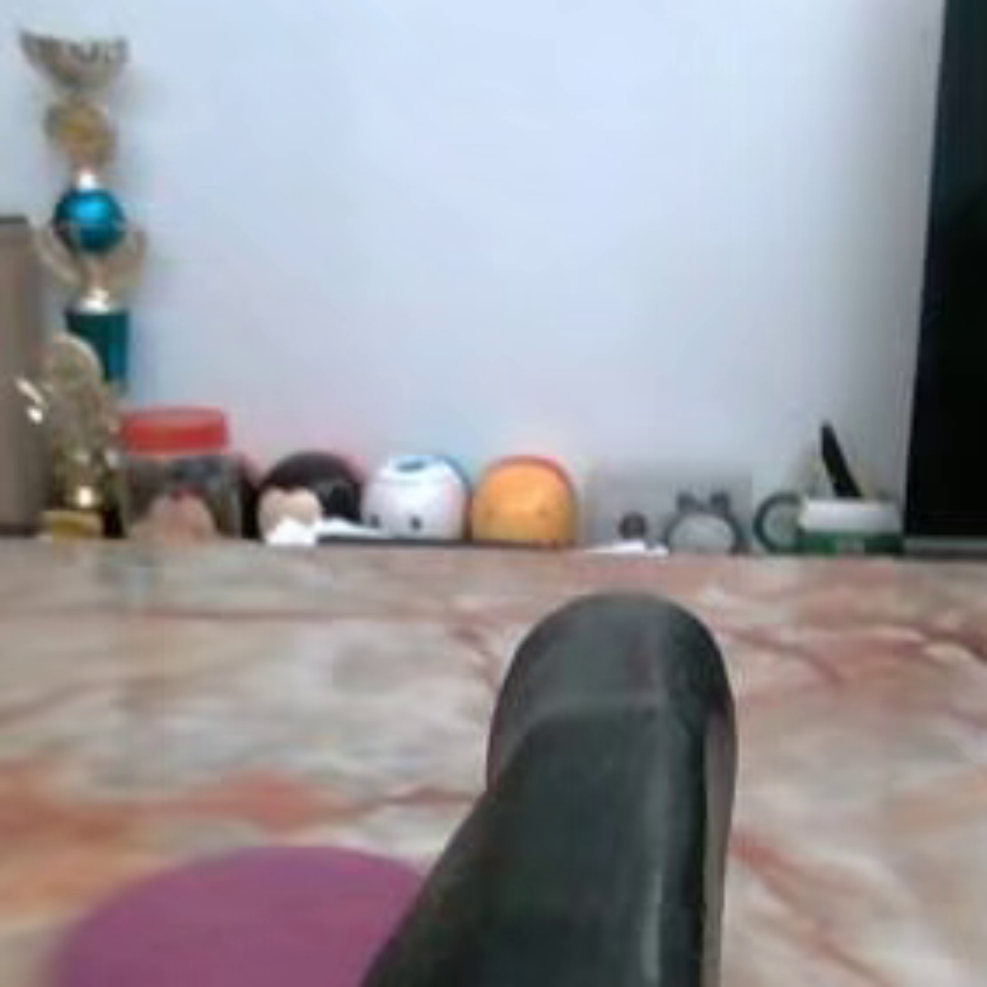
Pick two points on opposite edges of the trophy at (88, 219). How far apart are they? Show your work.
Physical size ≈ 30.2 cm
Edges: (76, 39), (99, 364)
Apparent size = √((99 − 76)² + (364 − 39)²) = 326 px
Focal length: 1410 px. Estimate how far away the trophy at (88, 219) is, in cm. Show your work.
Distance from the camera = focal length × physical size ÷ apparent size = 1410 × 30.2 ÷ 326 = 130.6 cm
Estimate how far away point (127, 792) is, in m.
0.515
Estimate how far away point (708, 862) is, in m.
0.072
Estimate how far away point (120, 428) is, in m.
1.269
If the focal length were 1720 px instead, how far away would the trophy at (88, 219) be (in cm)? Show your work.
Distance from the camera = focal length × physical size ÷ apparent size = 1720 × 30.2 ÷ 326 = 159.3 cm
